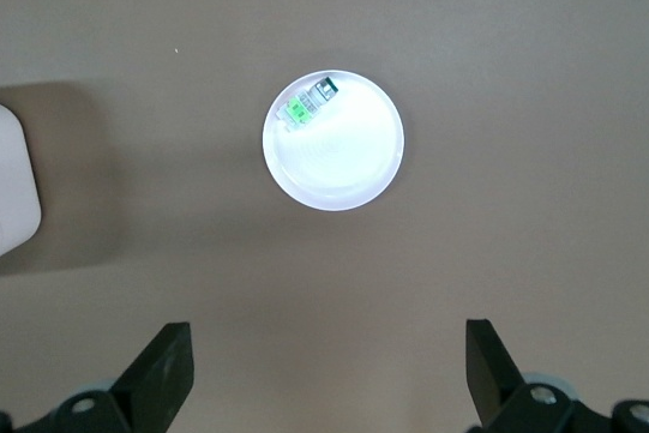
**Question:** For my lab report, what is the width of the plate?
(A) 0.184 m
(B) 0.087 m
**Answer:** A

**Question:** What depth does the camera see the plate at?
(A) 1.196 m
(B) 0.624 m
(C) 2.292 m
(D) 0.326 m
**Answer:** B

